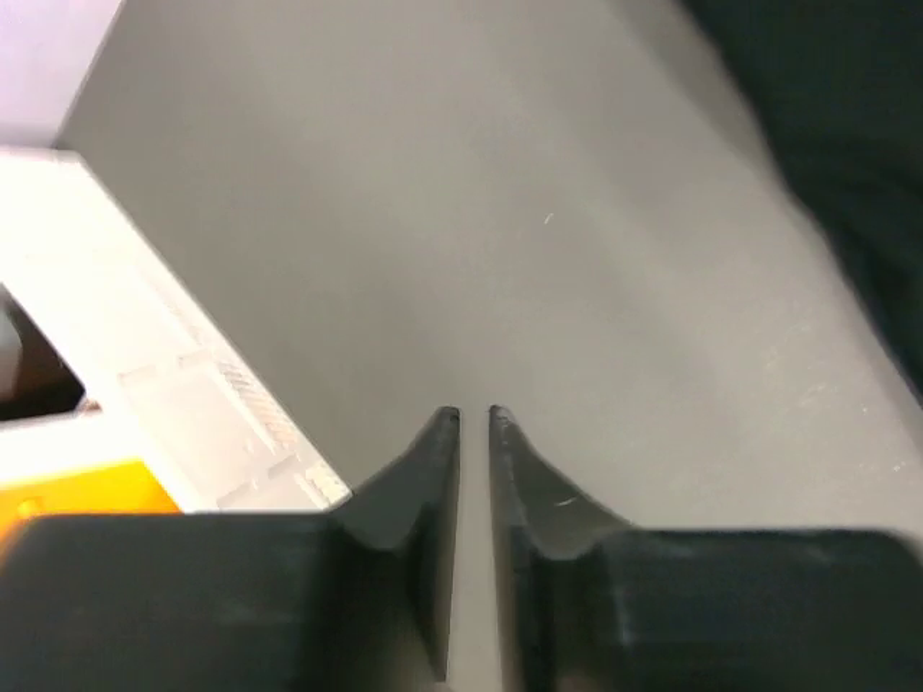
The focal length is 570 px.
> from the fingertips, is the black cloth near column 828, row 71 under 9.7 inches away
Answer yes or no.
yes
